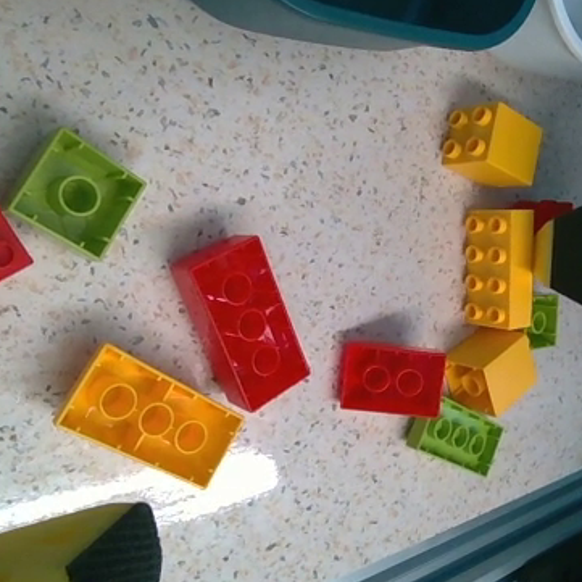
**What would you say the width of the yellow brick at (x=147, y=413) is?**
The yellow brick at (x=147, y=413) measures 3.1 cm across.

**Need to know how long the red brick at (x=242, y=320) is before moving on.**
Tip to tip, the red brick at (x=242, y=320) measures about 6.7 cm.

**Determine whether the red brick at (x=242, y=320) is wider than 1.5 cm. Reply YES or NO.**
YES

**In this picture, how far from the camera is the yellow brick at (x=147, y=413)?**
Relative to the camera, the yellow brick at (x=147, y=413) sits at a depth of 22.6 cm.

